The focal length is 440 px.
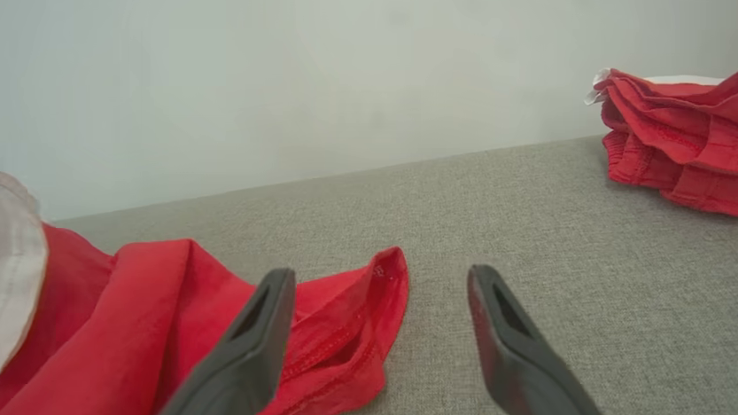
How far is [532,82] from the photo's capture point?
1.568 feet

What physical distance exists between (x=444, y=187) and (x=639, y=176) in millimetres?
126

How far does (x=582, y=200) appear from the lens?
261 millimetres

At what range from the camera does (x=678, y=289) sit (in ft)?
0.61

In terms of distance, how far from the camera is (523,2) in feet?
1.45

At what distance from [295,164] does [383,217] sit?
29.3 cm

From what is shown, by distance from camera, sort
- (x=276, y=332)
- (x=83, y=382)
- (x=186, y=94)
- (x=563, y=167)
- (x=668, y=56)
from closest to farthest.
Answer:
(x=276, y=332), (x=83, y=382), (x=563, y=167), (x=668, y=56), (x=186, y=94)

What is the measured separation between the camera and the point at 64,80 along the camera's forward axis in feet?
1.79

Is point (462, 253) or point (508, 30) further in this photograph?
point (508, 30)

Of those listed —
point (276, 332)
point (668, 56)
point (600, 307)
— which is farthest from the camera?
point (668, 56)

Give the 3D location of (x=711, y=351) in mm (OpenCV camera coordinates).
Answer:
(134, 56, 156)

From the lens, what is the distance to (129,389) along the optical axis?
167 millimetres

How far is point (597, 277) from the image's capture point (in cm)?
20.2

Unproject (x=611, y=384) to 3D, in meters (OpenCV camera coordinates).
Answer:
(0.092, 0.067, 0.155)

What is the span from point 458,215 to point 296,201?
0.14 m

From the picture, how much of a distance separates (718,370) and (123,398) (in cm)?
22.5

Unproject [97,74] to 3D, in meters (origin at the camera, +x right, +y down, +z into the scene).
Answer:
(-0.324, -0.157, 0.537)

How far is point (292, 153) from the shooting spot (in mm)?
556

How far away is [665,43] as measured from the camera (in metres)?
0.44

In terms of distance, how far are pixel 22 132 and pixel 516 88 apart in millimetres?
631

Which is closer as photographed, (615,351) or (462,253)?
(615,351)

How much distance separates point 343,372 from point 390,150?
0.40 metres

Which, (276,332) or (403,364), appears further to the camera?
(403,364)
